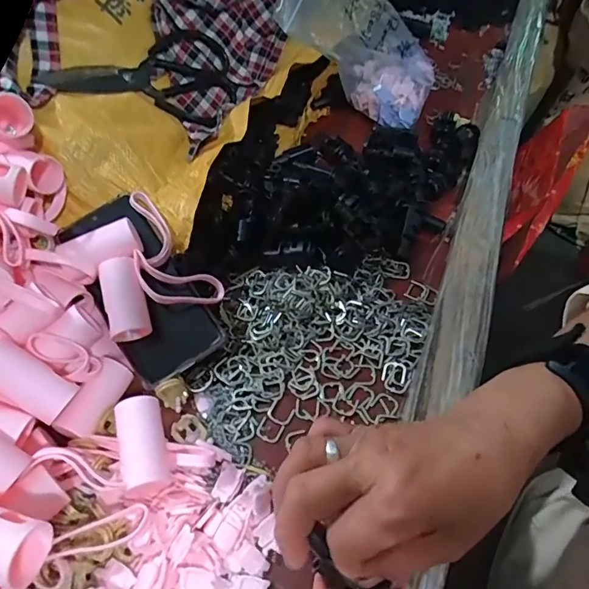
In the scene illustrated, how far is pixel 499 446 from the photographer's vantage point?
0.729ft

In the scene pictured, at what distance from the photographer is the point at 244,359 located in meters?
0.395

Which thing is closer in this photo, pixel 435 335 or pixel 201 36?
pixel 435 335

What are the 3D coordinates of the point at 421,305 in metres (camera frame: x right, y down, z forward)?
(0.115, 0.010, 0.424)

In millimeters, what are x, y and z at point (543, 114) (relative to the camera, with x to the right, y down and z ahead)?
(582, -421, 1091)

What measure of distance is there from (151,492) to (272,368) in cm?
12.9

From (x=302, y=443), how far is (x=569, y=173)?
56.4 cm

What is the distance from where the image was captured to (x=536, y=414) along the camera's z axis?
0.237 metres

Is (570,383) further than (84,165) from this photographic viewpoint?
No

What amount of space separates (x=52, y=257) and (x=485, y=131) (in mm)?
477

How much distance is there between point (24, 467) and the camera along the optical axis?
0.286 metres

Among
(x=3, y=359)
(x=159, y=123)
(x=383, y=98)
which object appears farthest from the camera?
(x=383, y=98)

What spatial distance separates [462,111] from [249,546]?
1.745 feet

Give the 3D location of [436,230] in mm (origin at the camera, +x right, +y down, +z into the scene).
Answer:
(142, -64, 466)

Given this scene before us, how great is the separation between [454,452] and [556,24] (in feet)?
3.925

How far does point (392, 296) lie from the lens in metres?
0.430

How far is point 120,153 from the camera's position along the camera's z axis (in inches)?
17.10

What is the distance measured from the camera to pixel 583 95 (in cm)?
102.6

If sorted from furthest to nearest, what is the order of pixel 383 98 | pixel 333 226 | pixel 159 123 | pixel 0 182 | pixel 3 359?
pixel 383 98, pixel 159 123, pixel 333 226, pixel 0 182, pixel 3 359

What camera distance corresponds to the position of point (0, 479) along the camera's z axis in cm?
27.1

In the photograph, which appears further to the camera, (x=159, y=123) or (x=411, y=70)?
(x=411, y=70)

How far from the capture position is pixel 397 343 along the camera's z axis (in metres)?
0.399

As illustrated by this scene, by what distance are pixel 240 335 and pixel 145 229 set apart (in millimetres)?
126
